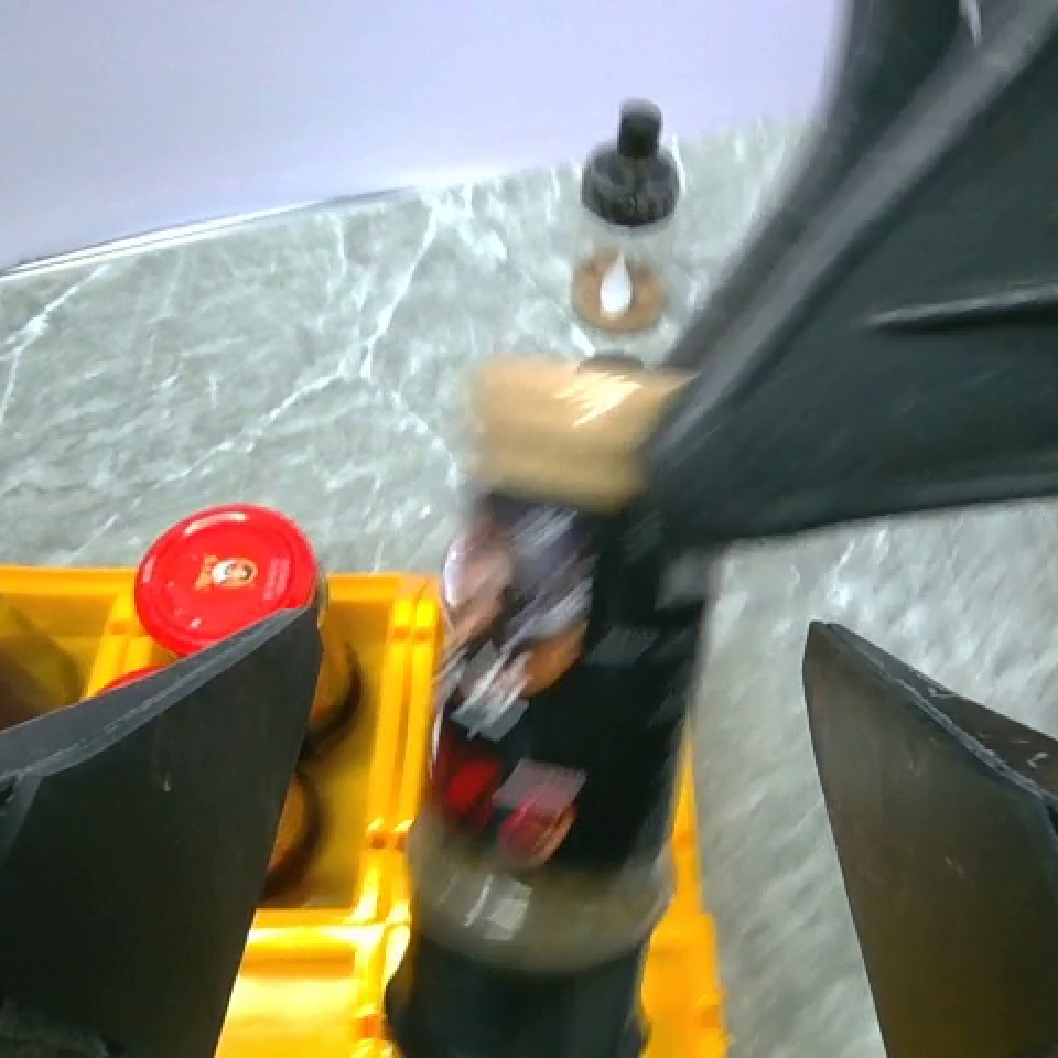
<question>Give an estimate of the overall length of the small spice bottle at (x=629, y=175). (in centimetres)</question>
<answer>15 centimetres</answer>
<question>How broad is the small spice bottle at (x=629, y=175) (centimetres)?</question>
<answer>5 centimetres</answer>
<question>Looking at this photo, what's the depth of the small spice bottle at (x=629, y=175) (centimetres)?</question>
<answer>50 centimetres</answer>
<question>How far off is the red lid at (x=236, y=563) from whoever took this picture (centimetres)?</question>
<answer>32 centimetres</answer>
